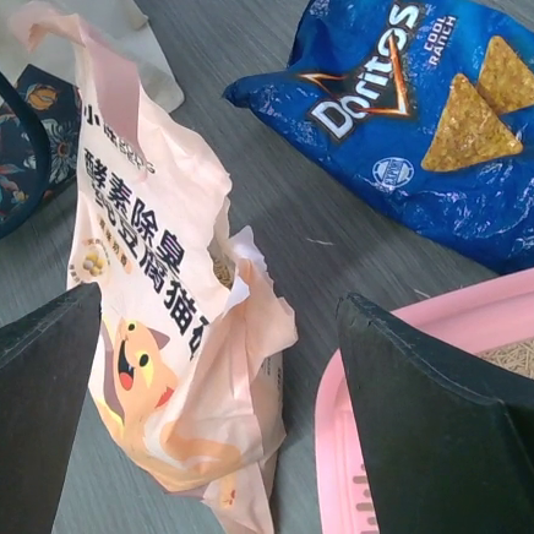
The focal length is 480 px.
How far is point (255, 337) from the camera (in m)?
0.253
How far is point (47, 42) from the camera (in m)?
0.403
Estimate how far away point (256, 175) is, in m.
0.448
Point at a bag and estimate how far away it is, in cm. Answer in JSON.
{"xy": [470, 132], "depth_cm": 33.9}
